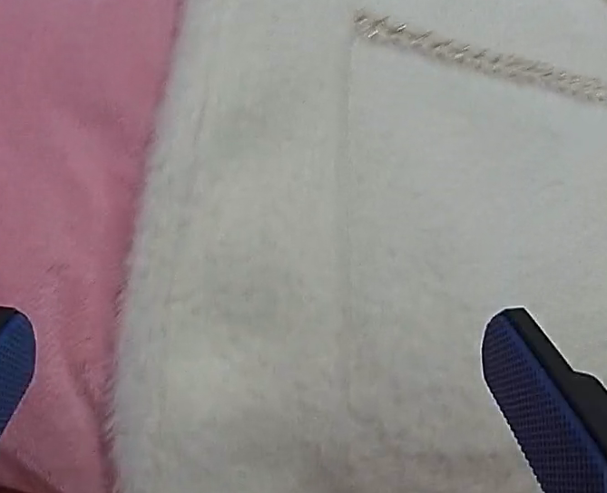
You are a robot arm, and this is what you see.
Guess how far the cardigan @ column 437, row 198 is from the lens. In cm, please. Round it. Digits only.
20
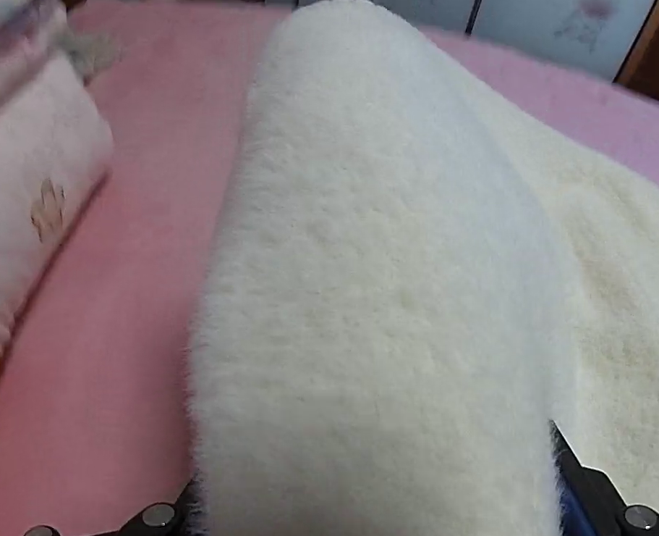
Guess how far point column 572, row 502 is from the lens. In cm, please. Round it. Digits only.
7
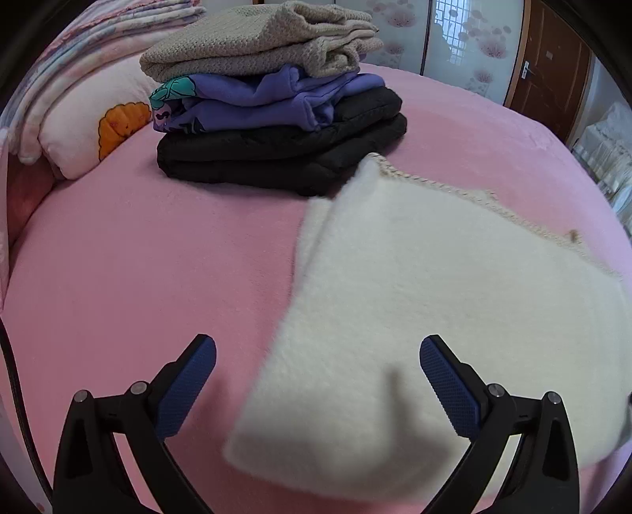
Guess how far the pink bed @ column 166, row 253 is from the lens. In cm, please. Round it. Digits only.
21
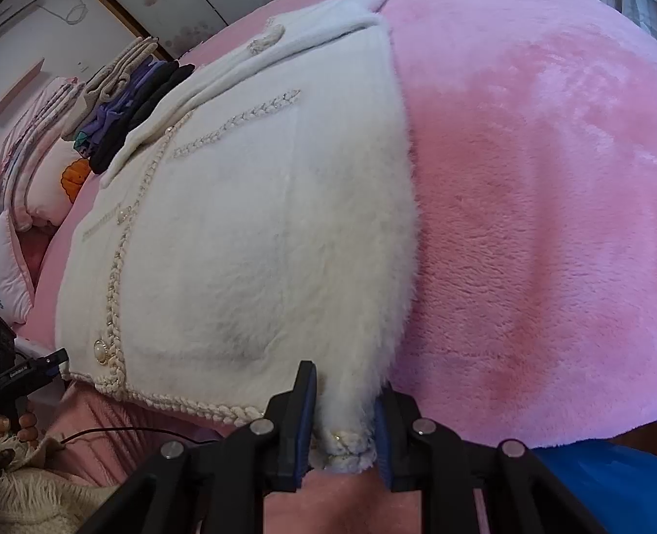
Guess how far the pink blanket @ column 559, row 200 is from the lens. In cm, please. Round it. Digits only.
9
